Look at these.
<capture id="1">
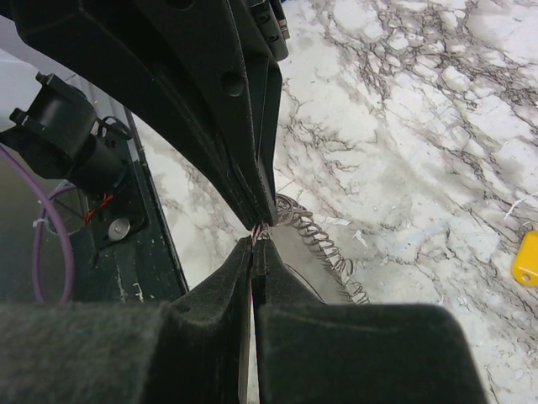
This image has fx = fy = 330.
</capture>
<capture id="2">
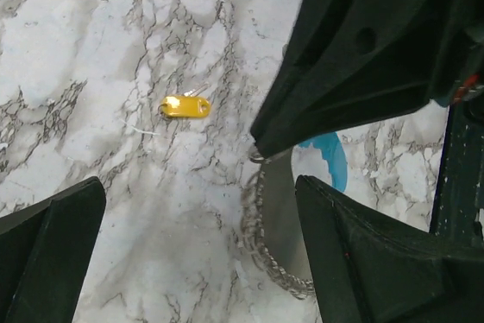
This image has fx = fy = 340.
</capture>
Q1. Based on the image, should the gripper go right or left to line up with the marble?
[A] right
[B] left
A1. [B]

